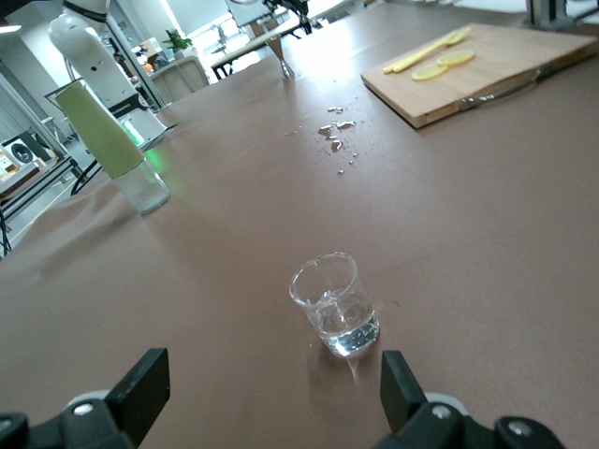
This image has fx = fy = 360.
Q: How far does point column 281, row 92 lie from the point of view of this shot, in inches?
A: 39.3 inches or so.
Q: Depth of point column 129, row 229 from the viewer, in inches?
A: Close to 25.1 inches.
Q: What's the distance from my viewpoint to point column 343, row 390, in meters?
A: Depth: 0.236 meters.
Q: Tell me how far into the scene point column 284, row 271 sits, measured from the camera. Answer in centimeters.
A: 36.3 centimeters, roughly.
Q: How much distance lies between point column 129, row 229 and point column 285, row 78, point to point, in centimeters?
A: My estimate is 72.0 centimeters.
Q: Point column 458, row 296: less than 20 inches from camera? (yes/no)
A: Yes
